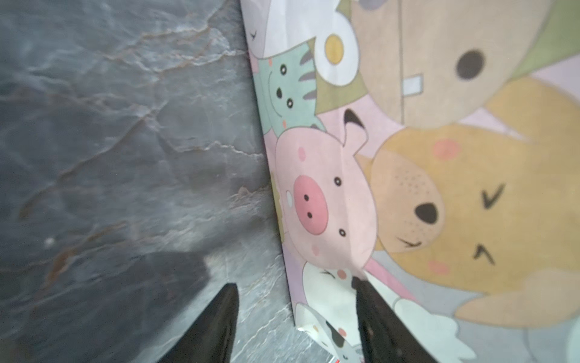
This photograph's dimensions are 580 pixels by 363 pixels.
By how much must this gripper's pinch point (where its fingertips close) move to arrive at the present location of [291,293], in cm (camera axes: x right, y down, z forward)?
(-0.1, 2.5, 5.0)

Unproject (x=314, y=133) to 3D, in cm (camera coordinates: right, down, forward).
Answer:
(0.9, -1.8, 8.9)

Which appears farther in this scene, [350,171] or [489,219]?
[350,171]

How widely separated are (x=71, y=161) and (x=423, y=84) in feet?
0.37

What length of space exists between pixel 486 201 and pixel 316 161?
5.8cm

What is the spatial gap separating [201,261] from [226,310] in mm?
30

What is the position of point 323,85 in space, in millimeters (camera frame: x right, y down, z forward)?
(12, -34, 80)

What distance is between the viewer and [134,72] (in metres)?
0.07

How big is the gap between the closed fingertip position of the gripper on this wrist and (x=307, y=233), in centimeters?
3.0

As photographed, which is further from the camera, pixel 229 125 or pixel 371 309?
pixel 229 125

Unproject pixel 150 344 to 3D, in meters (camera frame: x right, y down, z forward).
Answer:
(-0.061, 0.066, 0.087)

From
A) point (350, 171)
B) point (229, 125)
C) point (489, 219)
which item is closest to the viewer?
point (489, 219)

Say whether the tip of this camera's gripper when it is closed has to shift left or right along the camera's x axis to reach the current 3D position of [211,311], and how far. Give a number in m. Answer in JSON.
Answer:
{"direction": "left", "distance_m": 0.029}

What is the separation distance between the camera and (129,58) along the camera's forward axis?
7.4 centimetres

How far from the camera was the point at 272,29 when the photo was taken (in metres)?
0.09

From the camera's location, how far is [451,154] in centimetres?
6.1

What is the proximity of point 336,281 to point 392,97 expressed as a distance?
0.09 metres

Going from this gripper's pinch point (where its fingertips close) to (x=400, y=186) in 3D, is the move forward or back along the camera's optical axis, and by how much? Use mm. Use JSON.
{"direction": "back", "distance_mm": 22}

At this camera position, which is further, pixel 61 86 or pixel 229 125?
pixel 229 125

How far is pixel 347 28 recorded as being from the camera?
70mm

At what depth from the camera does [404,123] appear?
0.07 metres

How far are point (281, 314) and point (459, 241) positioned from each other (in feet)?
0.41

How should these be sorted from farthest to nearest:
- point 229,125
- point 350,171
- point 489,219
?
point 229,125
point 350,171
point 489,219

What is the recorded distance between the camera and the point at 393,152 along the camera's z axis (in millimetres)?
71

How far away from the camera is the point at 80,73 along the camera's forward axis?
0.214 ft

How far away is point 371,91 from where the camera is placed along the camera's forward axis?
0.07m
